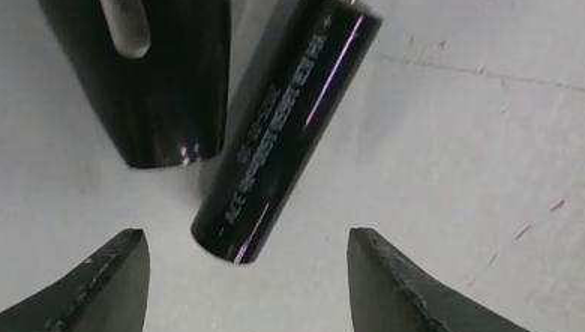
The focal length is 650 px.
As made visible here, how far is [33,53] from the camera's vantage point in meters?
0.146

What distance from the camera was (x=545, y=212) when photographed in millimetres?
174

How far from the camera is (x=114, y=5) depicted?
0.358 ft

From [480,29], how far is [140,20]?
0.081m

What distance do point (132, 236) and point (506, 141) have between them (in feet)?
0.309

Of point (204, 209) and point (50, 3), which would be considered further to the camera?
point (204, 209)

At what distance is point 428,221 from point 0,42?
11.5 centimetres

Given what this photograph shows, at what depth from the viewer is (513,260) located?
17.9 cm

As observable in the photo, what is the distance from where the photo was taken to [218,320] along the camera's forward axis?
180mm

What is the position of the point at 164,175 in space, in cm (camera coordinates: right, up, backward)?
(-3.2, -0.2, -16.0)

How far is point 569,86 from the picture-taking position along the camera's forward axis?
0.160m

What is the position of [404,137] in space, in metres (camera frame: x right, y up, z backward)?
(0.027, 0.007, -0.162)

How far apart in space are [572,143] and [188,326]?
0.369 feet

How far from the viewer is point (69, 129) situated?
154 mm

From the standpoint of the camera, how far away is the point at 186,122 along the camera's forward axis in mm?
128

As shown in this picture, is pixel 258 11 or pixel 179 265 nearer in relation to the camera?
pixel 258 11

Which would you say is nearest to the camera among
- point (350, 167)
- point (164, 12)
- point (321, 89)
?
point (164, 12)

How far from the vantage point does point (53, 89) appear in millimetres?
149

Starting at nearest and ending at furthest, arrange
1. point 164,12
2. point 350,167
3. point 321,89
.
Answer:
point 164,12
point 321,89
point 350,167

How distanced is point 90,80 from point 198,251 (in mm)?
63

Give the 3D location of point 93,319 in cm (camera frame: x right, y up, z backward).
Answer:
(-3.0, -2.3, -9.6)

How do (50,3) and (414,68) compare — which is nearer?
(50,3)

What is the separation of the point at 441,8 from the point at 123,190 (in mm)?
88
